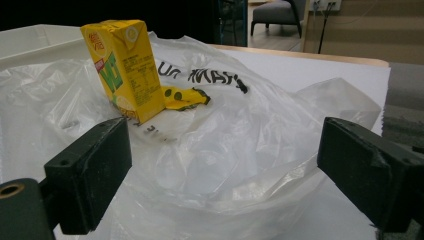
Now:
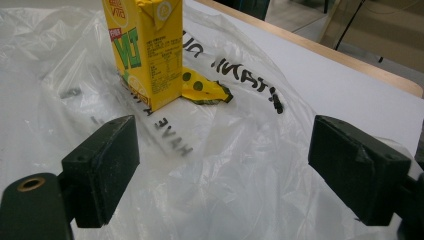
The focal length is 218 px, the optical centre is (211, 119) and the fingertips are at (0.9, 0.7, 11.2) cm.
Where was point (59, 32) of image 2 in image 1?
[57, 79]
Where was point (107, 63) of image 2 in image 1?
[99, 96]
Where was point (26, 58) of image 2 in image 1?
[31, 100]
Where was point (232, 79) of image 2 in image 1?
[205, 83]
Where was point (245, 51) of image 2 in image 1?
[208, 56]
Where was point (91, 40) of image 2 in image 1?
[83, 80]
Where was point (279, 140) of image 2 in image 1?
[251, 115]
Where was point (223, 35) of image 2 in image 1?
[189, 50]
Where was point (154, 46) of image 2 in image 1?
[129, 63]
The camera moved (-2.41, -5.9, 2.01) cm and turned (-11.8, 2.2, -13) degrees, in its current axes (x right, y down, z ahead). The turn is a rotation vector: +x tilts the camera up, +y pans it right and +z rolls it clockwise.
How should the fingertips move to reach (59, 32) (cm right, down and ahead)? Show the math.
Match in image 1: (57, 79)
Lens distortion: small
With the camera's turn undone = (57, 79) rotated by (11.8, -2.2, 13) degrees = (51, -11)
Disparity in y = -11 - 32 = -43 px
Pixels from centre = -11 - 119 = -130 px
Depth = (focal length * move down - pixels from centre * move ahead) / disparity = (218 * (-5.9) - (-130) * 2.01) / (-43) = (-1286.2 - (-261.3)) / (-43) = -1024.9 / (-43) = 23.8 cm
Right of the camera ≈ -16.8 cm
Down from the camera ≈ -9.6 cm
From the fingertips = (right, down, depth) - fingertips = (-16.8, -9.6, 23.8) - (0.9, 0.7, 11.2) = (-17.7, -10.3, 12.6) cm
Between the fingers? no
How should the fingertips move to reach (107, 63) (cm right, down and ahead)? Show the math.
Match in image 1: (99, 96)
Lens distortion: small
With the camera's turn undone = (99, 96) rotated by (11.8, -2.2, 13) degrees = (95, 20)
Disparity in y = 20 - 63 = -43 px
Pixels from centre = 20 - 119 = -99 px
Depth = (focal length * move down - pixels from centre * move ahead) / disparity = (218 * (-5.9) - (-99) * 2.01) / (-43) = (-1286.2 - (-198.99)) / (-43) = -1087.21 / (-43) = 25.3 cm
Right of the camera ≈ -12.2 cm
Down from the camera ≈ -6.6 cm
From the fingertips = (right, down, depth) - fingertips = (-12.2, -6.6, 25.3) - (0.9, 0.7, 11.2) = (-13.1, -7.3, 14.1) cm
Between the fingers? no
